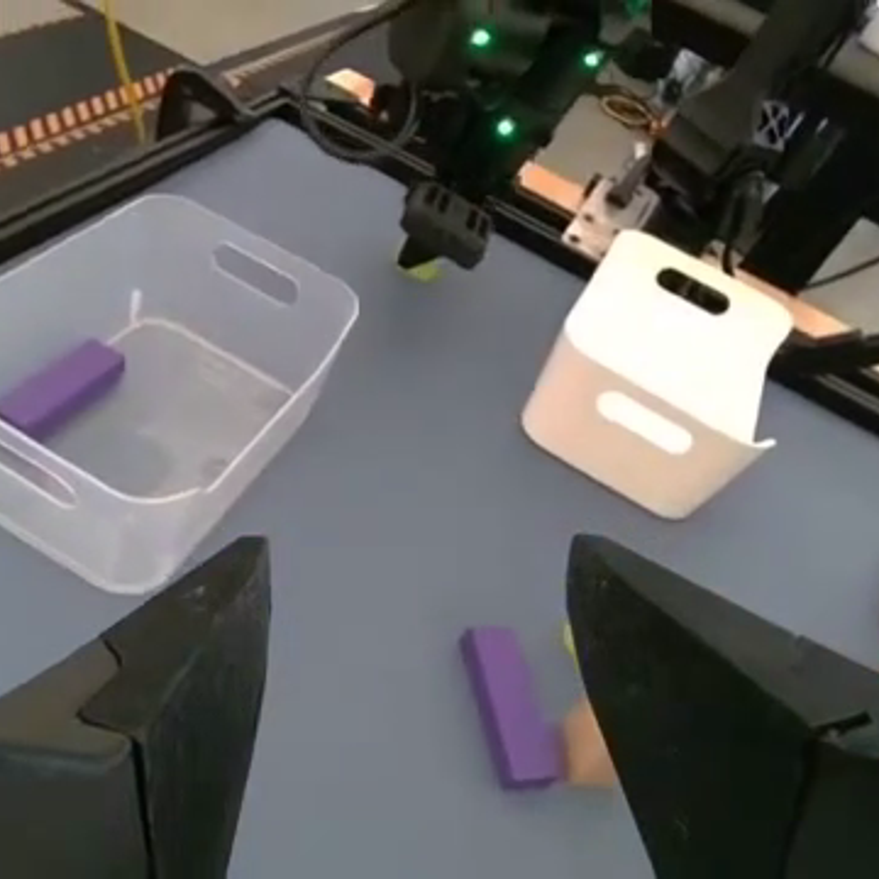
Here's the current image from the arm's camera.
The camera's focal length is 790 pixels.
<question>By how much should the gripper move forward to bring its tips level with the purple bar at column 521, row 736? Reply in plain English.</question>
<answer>0.189 m ahead.</answer>
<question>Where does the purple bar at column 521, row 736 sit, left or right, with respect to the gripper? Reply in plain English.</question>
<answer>Pretty sure it's right.</answer>
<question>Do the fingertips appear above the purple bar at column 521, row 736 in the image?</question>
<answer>Yes.</answer>
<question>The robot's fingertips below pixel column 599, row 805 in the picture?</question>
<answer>No.</answer>
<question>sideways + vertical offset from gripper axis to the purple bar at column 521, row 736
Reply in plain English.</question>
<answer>Move the gripper 0.067 m to the right and 0.184 m down.</answer>
